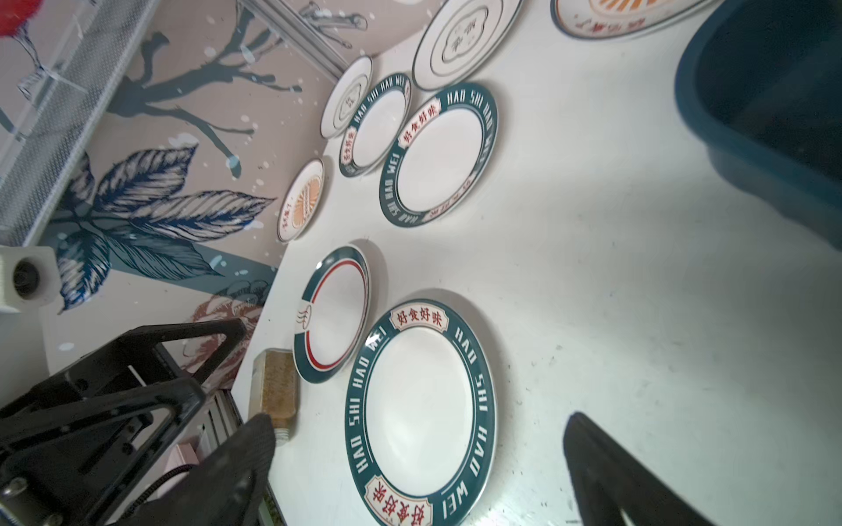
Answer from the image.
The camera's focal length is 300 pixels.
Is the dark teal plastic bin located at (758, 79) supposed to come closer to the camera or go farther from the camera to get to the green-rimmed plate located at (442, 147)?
Farther
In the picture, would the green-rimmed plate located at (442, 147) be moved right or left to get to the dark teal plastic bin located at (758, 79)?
Right
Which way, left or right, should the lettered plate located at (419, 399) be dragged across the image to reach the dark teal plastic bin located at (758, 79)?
Right
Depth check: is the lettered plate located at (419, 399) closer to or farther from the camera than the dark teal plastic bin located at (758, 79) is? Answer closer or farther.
Farther
